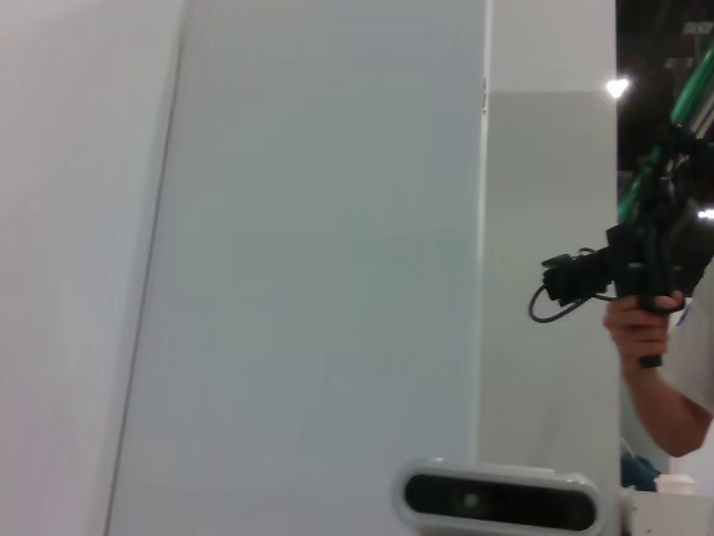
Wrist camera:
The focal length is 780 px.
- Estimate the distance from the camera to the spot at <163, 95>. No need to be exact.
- 98 cm.
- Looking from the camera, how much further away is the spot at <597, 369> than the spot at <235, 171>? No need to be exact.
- 86 cm.
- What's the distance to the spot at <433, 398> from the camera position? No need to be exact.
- 84 cm.
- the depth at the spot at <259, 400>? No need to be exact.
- 86 cm.
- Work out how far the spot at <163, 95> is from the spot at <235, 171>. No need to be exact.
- 14 cm.
